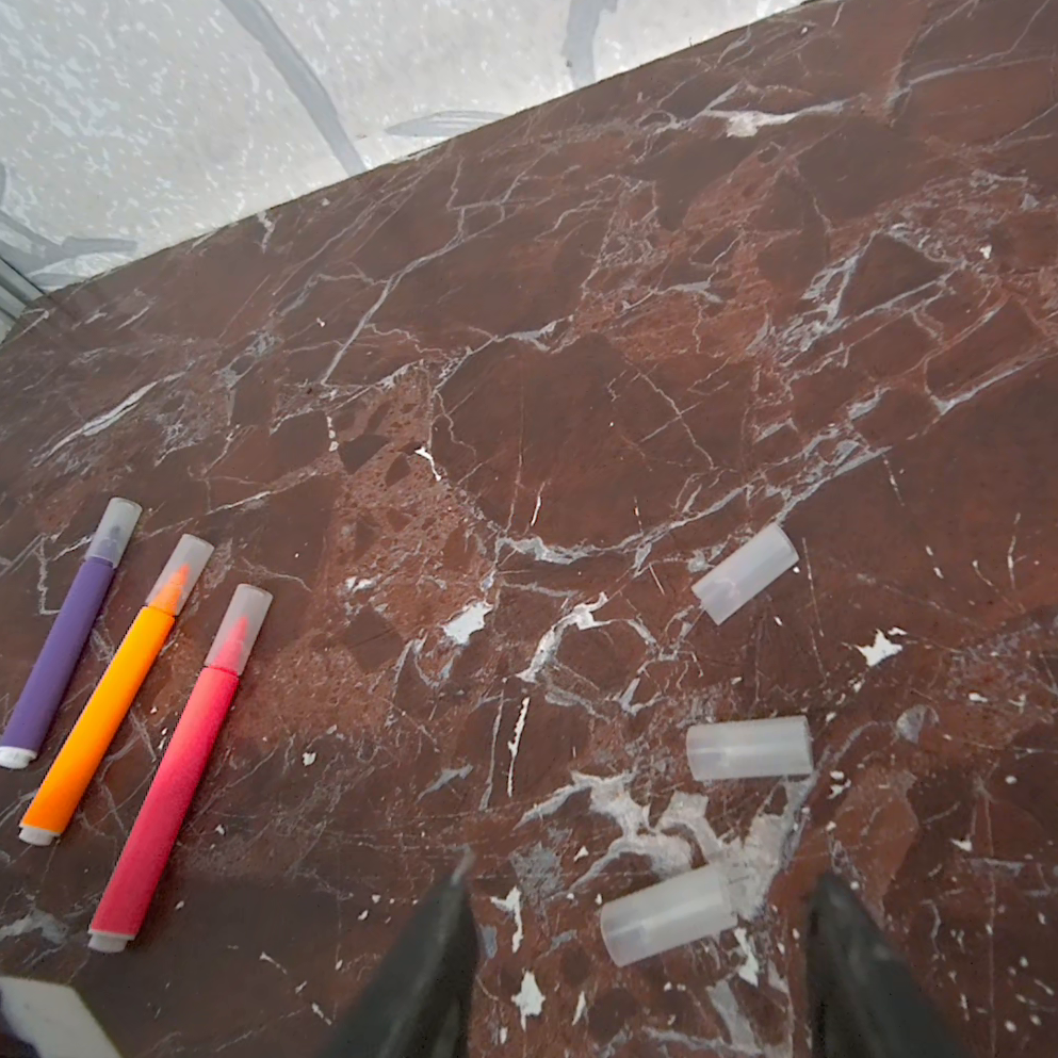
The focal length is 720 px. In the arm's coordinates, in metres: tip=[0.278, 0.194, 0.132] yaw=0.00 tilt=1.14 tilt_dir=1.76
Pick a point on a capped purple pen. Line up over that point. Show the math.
Capped purple pen: pixel (70, 640)
Where the gripper would land: (815, 987)
Error right in the image ≈ -0.350 m
Error up in the image ≈ 0.142 m
Image right, in the arm's axes = (cos(yaw), sin(yaw)) = (cos(0.00), sin(0.00)) = (1.000, 0.000)
Image up, in the arm's axes = (-sin(yaw), cos(yaw)) = (0.000, 1.000)
Move = error right · image right + error up · image up = -0.350 · (1.000, 0.000) + 0.142 · (0.000, 1.000) = (-0.350, 0.142) m
Goal = tip + move = (0.278, 0.194) + (-0.350, 0.142) = (-0.072, 0.336) m
Distance to move = √((-0.350)² + 0.142²) = 0.378 m
Lined up to begin with (within 0.02 m)? 0.378 ≥ 0.02, so no
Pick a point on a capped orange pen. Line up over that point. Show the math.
Capped orange pen: pixel (113, 704)
Where the gripper would land: (815, 987)
Error right in the image ≈ -0.299 m
Error up in the image ≈ 0.104 m
Image right, in the arm's axes = (cos(yaw), sin(yaw)) = (cos(0.00), sin(0.00)) = (1.000, 0.000)
Image up, in the arm's axes = (-sin(yaw), cos(yaw)) = (0.000, 1.000)
Move = error right · image right + error up · image up = -0.299 · (1.000, 0.000) + 0.104 · (0.000, 1.000) = (-0.299, 0.104) m
Goal = tip + move = (0.278, 0.194) + (-0.299, 0.104) = (-0.021, 0.298) m
Distance to move = √((-0.299)² + 0.104²) = 0.317 m
Lined up to begin with (within 0.02 m)? 0.317 ≥ 0.02, so no
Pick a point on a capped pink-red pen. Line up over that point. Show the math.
Capped pink-red pen: pixel (172, 768)
Where the gripper would land: (815, 987)
Error right in the image ≈ -0.243 m
Error up in the image ≈ 0.072 m
Image right, in the arm's axes = (cos(yaw), sin(yaw)) = (cos(0.00), sin(0.00)) = (1.000, 0.000)
Image up, in the arm's axes = (-sin(yaw), cos(yaw)) = (0.000, 1.000)
Move = error right · image right + error up · image up = -0.243 · (1.000, 0.000) + 0.072 · (0.000, 1.000) = (-0.243, 0.072) m
Goal = tip + move = (0.278, 0.194) + (-0.243, 0.072) = (0.035, 0.266) m
Distance to move = √((-0.243)² + 0.072²) = 0.253 m
Lined up to begin with (within 0.02 m)? 0.253 ≥ 0.02, so no
